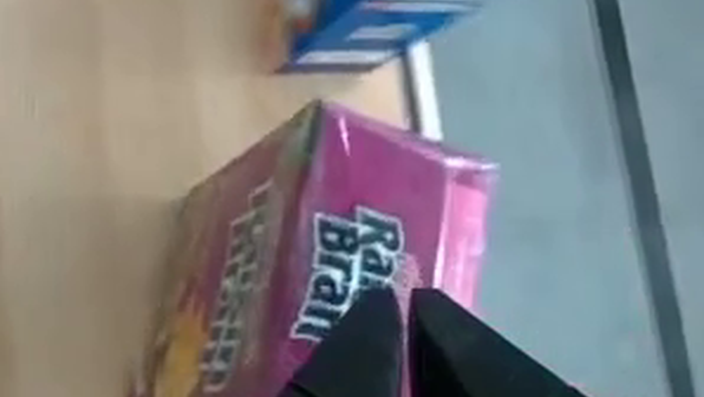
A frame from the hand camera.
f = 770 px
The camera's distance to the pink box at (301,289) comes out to fourteen centimetres.
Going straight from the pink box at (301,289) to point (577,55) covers one hundred fifty-five centimetres.
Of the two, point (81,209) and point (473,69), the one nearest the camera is point (81,209).
